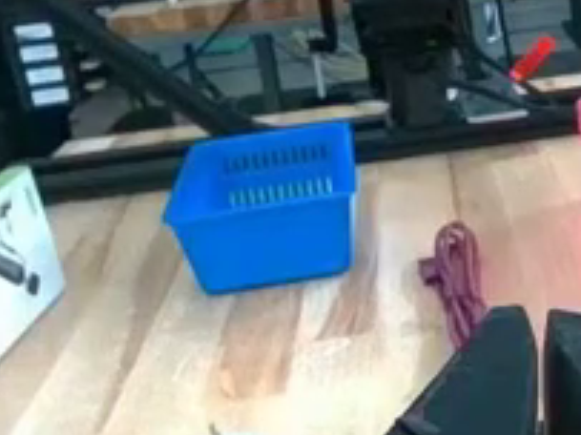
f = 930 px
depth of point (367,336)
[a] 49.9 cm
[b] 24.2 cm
[a]
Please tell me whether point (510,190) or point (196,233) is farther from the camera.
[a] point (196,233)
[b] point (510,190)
[b]
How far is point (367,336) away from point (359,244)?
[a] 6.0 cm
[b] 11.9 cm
[b]
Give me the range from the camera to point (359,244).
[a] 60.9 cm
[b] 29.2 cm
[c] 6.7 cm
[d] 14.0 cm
[a]
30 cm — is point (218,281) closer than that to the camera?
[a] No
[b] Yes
[a]
